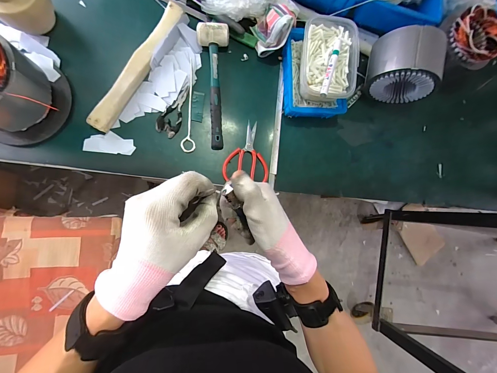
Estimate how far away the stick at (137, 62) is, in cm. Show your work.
Endpoints: (181, 7), (95, 128)
Physical size ~ 33.0 cm
Size in pixels = sqrt((181 - 95)**2 + (128 - 7)**2) = 148 px
Focal length ~ 240 px
Depth = focal length * physical size / size in pixels = 240 * 33.0 / 148 = 53.5 cm
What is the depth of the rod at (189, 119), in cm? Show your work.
Endpoints: (190, 58), (190, 153)
Physical size ~ 22.3 cm
Size in pixels = 153 - 58 = 95 px
Depth = focal length * physical size / size in pixels = 240 * 22.3 / 95 = 56.3 cm
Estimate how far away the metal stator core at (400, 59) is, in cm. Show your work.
Endpoints: (368, 63), (445, 63)
Physical size ~ 18.1 cm
Size in pixels = 445 - 368 = 77 px
Depth = focal length * physical size / size in pixels = 240 * 18.1 / 77 = 56.4 cm
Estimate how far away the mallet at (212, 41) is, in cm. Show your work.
Endpoints: (212, 22), (212, 149)
Physical size ~ 29.5 cm
Size in pixels = 149 - 22 = 127 px
Depth = focal length * physical size / size in pixels = 240 * 29.5 / 127 = 55.7 cm
